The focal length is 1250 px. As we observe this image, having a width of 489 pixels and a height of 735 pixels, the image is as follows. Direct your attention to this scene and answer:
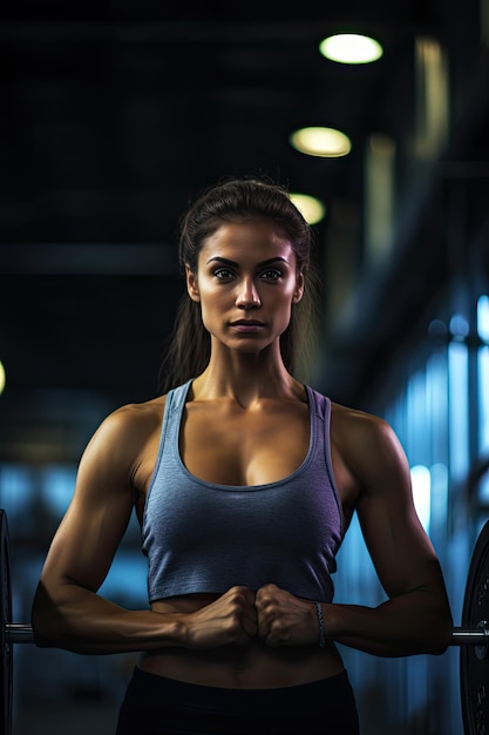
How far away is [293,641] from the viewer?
1.56 metres

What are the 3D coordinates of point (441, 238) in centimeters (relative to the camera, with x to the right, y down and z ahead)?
(81, -53, 512)

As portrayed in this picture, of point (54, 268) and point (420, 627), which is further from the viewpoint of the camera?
point (54, 268)

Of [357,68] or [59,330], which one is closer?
[357,68]

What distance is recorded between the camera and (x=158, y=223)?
7.64m

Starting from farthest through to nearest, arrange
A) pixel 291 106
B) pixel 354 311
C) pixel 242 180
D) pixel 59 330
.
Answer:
pixel 59 330, pixel 354 311, pixel 291 106, pixel 242 180

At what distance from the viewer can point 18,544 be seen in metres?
9.20

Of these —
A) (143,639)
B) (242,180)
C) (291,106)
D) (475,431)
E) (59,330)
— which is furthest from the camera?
(59,330)

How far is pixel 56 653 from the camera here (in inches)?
361

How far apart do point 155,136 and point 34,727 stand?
376 cm

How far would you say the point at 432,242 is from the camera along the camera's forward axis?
17.2ft

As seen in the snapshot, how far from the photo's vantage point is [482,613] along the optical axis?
69.9 inches

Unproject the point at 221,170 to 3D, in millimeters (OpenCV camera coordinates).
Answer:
(-126, -1056, 6719)

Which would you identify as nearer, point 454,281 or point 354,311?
point 454,281

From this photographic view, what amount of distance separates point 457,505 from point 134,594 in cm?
463

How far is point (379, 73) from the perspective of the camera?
535 cm

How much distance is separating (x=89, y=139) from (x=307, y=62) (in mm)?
1546

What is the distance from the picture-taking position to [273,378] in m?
1.79

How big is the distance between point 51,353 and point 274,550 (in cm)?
909

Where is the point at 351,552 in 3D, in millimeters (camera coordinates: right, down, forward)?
(830, 1436, 9719)

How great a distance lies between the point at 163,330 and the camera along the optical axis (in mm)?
9859

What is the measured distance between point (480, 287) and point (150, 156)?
243 cm

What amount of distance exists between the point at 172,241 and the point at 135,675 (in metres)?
6.18
